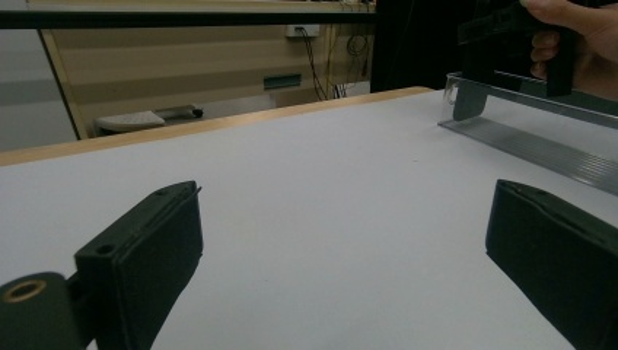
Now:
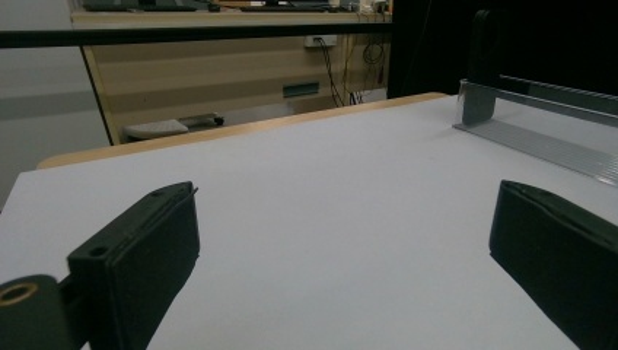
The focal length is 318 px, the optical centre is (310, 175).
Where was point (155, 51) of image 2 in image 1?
[125, 38]
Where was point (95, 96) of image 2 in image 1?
[58, 86]
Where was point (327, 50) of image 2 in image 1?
[309, 40]
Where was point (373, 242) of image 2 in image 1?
[351, 264]
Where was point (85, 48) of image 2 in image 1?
[44, 33]
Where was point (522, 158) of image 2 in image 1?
[513, 160]
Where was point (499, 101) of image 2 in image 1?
[490, 98]
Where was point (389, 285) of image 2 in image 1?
[369, 321]
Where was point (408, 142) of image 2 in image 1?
[392, 141]
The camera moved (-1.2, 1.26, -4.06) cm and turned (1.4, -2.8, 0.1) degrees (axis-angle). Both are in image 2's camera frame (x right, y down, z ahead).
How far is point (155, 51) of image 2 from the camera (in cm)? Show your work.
Same point in image 1: (125, 38)
Lens distortion: small
With the camera's turn undone = (125, 38) rotated by (-1.4, 2.8, -0.1) degrees = (147, 51)
Parallax in x = 147 - 155 = -8 px, too small to triangulate
Estimated depth ≈ 125.6 cm
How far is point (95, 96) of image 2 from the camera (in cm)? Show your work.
Same point in image 1: (58, 86)
Lens distortion: small
With the camera's turn undone = (58, 86) rotated by (-1.4, 2.8, -0.1) degrees = (84, 98)
Parallax in x = 84 - 95 = -11 px
Pixels from centre = 84 - 310 = -226 px
Depth = (focal length × move right - pixels from centre × move ahead) / parallax = (318 × (-1.2) - (-226) × (-4.06)) / (-11) = (-381.6 - 917.56) / (-11) = -1299.16 / (-11) = 118.1 cm
